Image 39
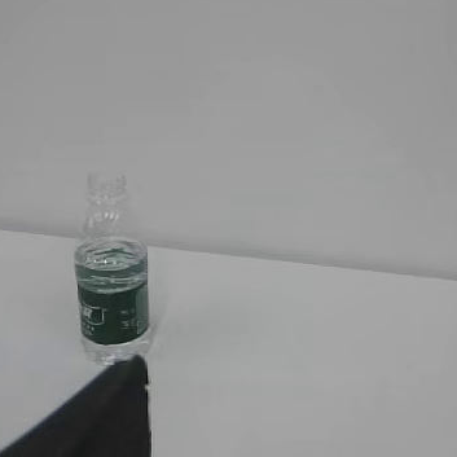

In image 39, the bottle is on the left.
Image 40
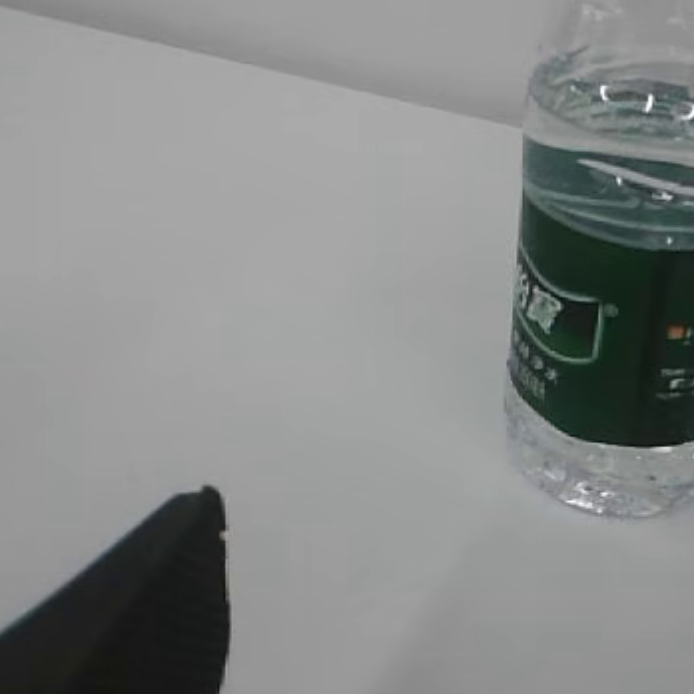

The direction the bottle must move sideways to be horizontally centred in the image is left.
